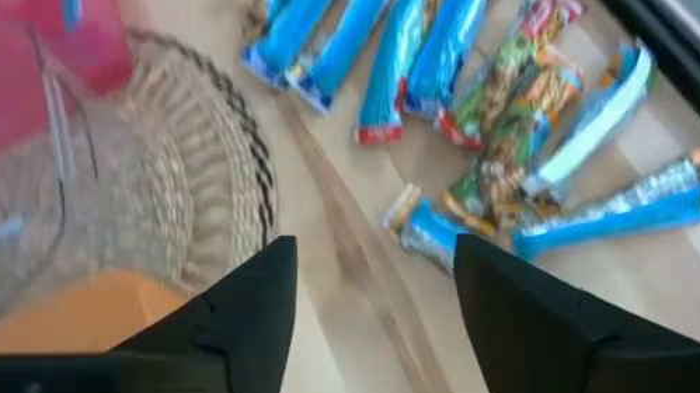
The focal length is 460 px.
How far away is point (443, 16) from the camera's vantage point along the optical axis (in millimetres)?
315

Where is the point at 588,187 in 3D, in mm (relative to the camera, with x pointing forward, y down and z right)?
(283, -6, 147)

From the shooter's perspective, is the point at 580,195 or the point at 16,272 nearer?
the point at 580,195

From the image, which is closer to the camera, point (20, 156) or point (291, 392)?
point (291, 392)

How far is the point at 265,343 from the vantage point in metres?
0.077

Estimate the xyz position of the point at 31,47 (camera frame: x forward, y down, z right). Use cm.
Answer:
(29.2, -9.9, -21.1)

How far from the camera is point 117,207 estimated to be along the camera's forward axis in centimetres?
33.3

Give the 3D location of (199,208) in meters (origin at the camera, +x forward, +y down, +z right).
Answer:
(0.323, 0.008, -0.107)

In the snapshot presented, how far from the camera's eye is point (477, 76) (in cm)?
29.6

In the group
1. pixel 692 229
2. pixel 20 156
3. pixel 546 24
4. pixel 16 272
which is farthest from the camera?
pixel 20 156

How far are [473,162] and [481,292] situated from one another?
0.218m

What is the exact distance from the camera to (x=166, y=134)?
0.345 meters

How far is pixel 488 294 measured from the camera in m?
0.089

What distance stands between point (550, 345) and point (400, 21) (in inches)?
11.20

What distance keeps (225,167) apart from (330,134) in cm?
8.0

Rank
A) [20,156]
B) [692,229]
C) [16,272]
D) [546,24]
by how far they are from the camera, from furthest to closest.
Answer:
[20,156] > [16,272] > [546,24] > [692,229]

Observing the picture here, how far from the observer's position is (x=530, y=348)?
7.6 cm

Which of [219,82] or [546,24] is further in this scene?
[219,82]

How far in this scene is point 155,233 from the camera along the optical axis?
322 millimetres

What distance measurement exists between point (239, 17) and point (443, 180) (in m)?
0.218

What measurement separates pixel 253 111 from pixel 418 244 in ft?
0.526

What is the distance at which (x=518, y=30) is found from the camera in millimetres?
295

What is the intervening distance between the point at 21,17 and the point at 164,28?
0.157m
